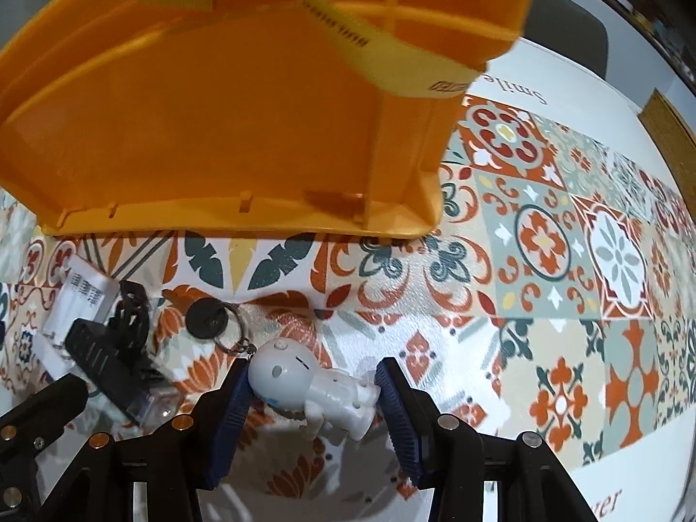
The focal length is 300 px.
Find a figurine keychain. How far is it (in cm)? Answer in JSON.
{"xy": [286, 375], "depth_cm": 10.1}
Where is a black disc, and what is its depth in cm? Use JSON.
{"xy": [206, 316], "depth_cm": 14.3}
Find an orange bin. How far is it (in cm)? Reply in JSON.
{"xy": [131, 113], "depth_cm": 8.3}
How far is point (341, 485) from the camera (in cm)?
11.6
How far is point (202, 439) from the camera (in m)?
0.070
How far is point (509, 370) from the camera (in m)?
0.126
